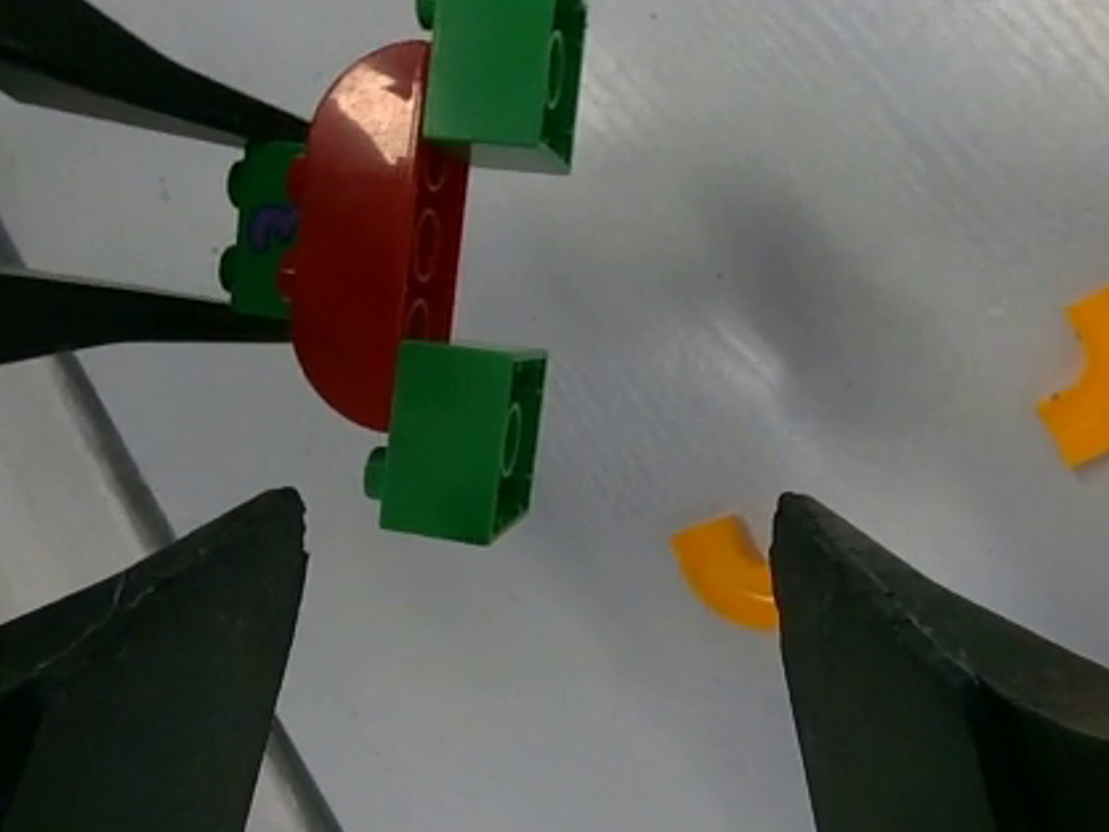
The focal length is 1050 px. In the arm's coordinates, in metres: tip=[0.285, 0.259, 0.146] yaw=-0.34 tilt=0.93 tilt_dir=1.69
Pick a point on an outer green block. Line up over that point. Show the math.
Outer green block: at (458, 445)
Spot straight below the gripper: (825, 423)
Offset right in the picture ~ -0.021 m
Offset up in the picture ~ 0.008 m (measured in the arm's xy plane; from this camera angle, the point appears below the landing spot)
Picture right, in the arm's axes = (cos(yaw), sin(yaw)) = (cos(-0.34), sin(-0.34)) = (0.943, -0.333)
Picture up, in the arm's axes = (-sin(yaw), cos(yaw)) = (0.333, 0.943)
Move = offset right * picture right + offset up * picture up = -0.021 * (0.943, -0.333) + 0.008 * (0.333, 0.943) = (-0.017, 0.015) m
New position = tip + move = (0.285, 0.259) + (-0.017, 0.015) = (0.268, 0.274) m
Length of the move = sqrt((-0.017)**2 + 0.015**2) = 0.023 m
Lined up to begin with (within 0.02 m)? 0.023 >= 0.02, so no
